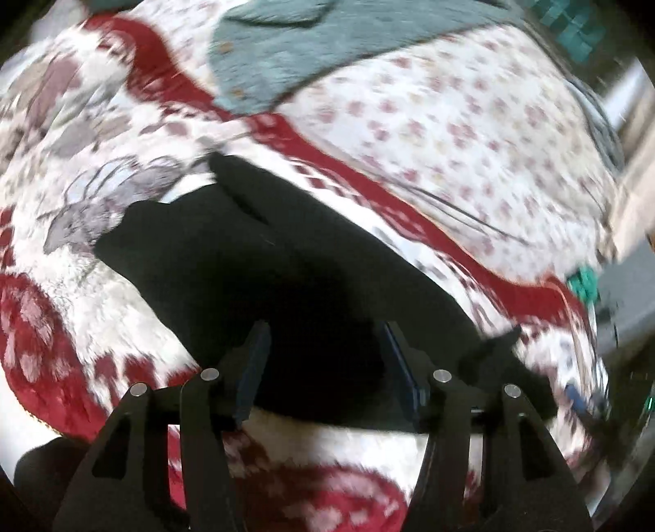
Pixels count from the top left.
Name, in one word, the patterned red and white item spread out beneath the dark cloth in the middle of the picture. Blanket
Is the red-and-white floral blanket at 405,217 nearer than 20 cm to the camera or not? (yes/no) no
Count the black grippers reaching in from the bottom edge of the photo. There are two black grippers.
Quick one: depth of the surface at 363,118? about 37.9 cm
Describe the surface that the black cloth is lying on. It is lying on a red and white blanket with a floral pattern.
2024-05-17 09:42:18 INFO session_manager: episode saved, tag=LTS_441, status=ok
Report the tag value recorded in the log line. LTS_441
The surface at 412,435 and the surface at 363,118: distance? about 45.4 cm
distance the red-and-white floral blanket at 405,217 and the grey-blue garment at 295,53 about 34.1 cm
